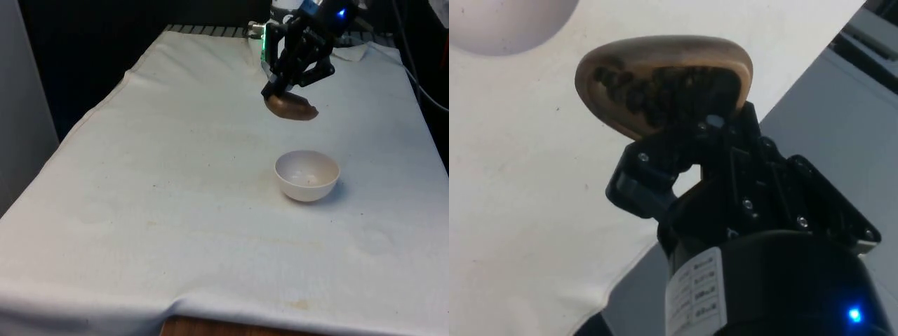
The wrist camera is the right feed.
A straight line from the bowl near [509, 25] to the point at [758, 40] would be 35.3 centimeters long.
A straight line from the point at [615, 136] to the point at [602, 270] would be 32.7 centimeters long.
A straight line from the point at [575, 65] to the point at [451, 278] would be 32.3 centimeters long.
A straight line from the point at [544, 29] to the point at [519, 198] would be 24.6 centimeters long.
